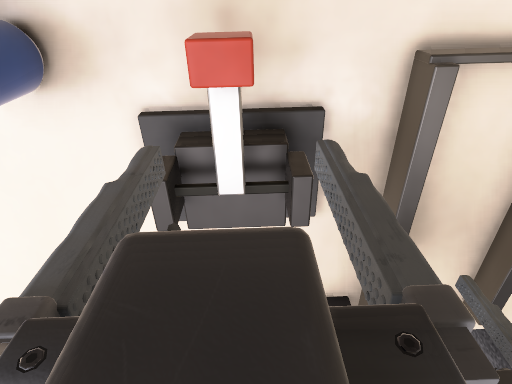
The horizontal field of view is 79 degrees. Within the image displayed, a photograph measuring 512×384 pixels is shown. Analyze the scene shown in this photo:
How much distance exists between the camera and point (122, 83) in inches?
10.92

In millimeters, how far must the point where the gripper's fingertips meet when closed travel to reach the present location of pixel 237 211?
133

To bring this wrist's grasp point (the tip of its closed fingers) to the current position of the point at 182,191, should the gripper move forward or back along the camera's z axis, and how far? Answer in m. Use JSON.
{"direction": "forward", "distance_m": 0.085}

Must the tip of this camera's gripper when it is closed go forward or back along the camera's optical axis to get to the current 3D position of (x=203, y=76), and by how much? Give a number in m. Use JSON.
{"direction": "forward", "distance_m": 0.023}

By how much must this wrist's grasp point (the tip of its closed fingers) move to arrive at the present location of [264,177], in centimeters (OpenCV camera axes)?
(1.6, 0.6, 10.9)

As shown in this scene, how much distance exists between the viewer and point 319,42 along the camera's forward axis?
0.26m

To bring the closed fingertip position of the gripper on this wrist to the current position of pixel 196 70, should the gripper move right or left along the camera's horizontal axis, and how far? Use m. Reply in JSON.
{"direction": "left", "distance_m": 0.027}

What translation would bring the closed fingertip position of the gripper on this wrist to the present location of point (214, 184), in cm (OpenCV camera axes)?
(-2.5, 1.3, 8.5)

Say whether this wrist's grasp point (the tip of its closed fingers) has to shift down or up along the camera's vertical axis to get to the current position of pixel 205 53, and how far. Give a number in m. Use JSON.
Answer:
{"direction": "up", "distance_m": 0.063}

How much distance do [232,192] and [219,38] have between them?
11.0 centimetres

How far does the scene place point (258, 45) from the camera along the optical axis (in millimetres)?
264

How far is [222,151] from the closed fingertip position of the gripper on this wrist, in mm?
62

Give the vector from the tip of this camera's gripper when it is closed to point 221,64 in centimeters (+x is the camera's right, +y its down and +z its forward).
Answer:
(-1.2, -5.7, 1.9)

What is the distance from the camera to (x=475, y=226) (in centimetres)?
37.4

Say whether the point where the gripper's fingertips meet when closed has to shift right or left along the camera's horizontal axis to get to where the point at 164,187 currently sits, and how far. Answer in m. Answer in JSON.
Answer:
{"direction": "left", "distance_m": 0.059}

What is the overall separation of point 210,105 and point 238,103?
0.02m

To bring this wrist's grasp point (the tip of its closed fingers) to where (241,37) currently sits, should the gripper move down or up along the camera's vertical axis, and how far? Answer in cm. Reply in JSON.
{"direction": "up", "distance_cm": 7.1}

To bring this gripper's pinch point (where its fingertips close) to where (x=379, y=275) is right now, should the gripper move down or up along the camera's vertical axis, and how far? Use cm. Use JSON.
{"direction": "down", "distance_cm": 4.2}

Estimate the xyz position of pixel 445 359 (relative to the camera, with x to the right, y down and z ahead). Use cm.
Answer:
(3.3, 2.9, 5.4)
